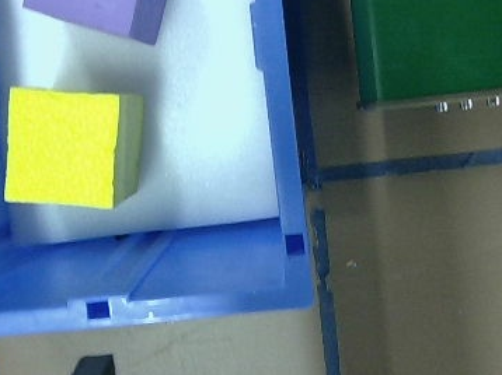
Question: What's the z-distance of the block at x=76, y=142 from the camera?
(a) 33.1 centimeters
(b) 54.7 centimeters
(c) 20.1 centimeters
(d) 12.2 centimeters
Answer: (a) 33.1 centimeters

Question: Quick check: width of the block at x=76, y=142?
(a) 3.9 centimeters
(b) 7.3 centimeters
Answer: (b) 7.3 centimeters

